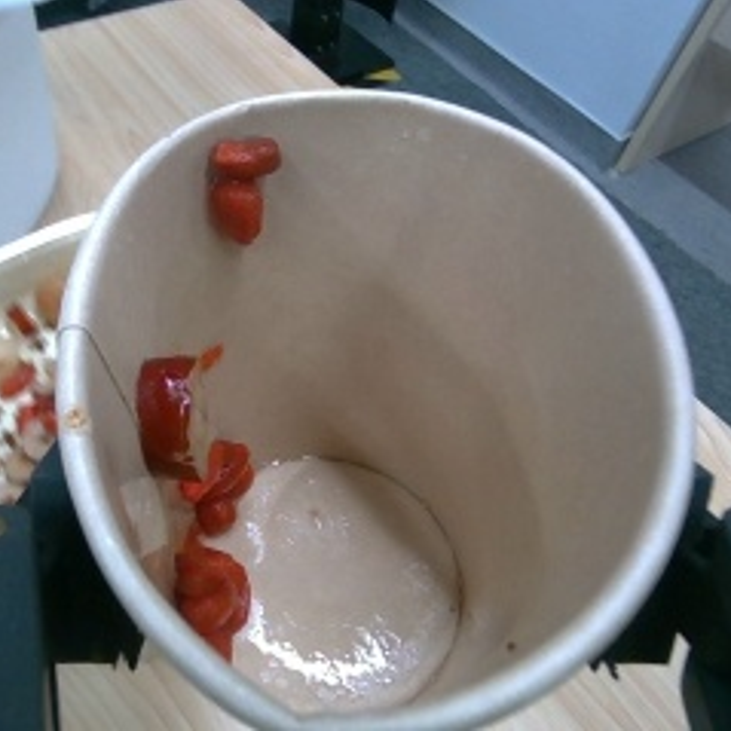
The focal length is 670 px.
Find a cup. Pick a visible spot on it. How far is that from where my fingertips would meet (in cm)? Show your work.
Where the fingertips would meet: pixel (335, 402), depth ≈ 11.2 cm
Cup: pixel (402, 377), depth ≈ 15.6 cm
Ahead = object depth − fingertip depth = 15.6 − 11.2 = 4.4 cm
Right of the fingertips ≈ 1.9 cm
Down from the fingertips ≈ -0.3 cm
Total distance = √(ahead² + right² + down²) = √(4.4² + 1.9² + (-0.3)²) = 4.8 cm
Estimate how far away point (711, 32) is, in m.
1.230
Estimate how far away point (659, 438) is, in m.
0.075
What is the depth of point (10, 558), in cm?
6.3
